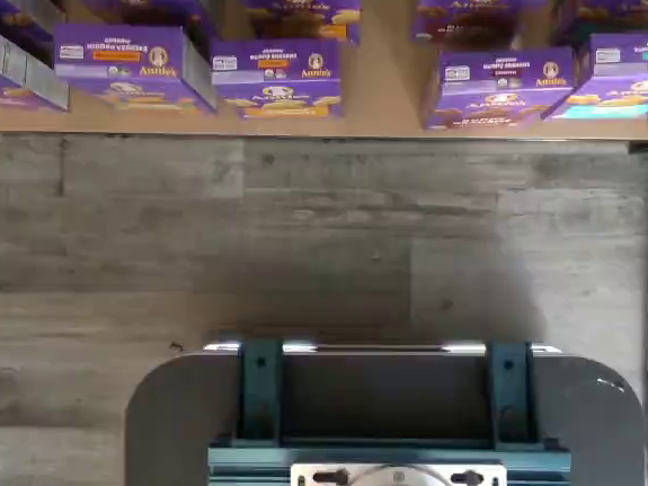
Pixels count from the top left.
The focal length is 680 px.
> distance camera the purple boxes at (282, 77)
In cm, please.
approx. 73.1 centimeters
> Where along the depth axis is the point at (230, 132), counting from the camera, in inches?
approx. 36.9 inches
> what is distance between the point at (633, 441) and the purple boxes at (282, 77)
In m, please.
approx. 0.507 meters
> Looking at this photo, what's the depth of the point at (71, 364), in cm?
approx. 101.2 centimeters
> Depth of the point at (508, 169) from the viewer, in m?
approx. 0.981 meters
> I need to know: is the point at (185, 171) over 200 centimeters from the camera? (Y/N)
N
